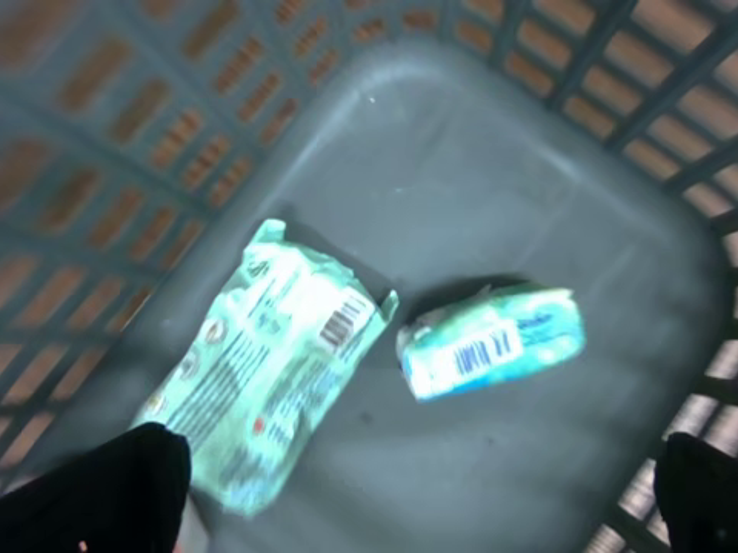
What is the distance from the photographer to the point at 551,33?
0.200 meters

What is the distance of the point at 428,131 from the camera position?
10.11 inches

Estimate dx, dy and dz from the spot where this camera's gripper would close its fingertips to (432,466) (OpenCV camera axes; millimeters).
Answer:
(23, 58, 145)

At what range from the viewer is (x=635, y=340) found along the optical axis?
0.779ft

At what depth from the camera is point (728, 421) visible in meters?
0.188

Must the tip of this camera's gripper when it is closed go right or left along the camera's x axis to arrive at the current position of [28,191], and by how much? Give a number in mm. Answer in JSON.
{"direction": "left", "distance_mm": 108}

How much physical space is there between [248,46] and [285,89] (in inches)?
1.42

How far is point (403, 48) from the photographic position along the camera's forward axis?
0.253m

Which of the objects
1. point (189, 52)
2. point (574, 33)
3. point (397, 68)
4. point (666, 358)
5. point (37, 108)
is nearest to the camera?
point (37, 108)

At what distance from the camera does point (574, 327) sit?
0.649ft

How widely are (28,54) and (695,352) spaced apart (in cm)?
27.8

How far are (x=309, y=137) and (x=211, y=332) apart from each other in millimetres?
107

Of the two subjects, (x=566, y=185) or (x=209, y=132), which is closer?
(x=209, y=132)

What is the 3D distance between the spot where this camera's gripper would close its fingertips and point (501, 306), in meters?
0.115

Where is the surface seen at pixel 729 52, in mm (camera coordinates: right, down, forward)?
(120, -74, 154)

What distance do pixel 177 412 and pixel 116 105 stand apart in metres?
0.126

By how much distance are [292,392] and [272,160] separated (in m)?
0.112

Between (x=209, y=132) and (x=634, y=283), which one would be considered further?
(x=634, y=283)

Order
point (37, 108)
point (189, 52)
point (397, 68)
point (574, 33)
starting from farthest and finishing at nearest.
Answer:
point (397, 68)
point (574, 33)
point (189, 52)
point (37, 108)

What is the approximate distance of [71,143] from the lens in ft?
0.516

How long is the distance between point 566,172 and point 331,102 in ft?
0.412

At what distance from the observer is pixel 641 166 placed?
22.8 centimetres

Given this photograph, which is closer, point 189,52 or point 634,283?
point 189,52

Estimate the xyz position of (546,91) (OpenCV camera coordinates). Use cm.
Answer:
(8.5, -8.9, 23.3)

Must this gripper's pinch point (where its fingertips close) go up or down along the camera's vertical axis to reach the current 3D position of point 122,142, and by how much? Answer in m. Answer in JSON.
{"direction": "up", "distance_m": 0.078}

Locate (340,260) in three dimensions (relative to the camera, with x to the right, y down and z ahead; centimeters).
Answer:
(-1.4, -0.8, 25.3)

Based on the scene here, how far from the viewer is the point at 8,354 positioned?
7.52 inches
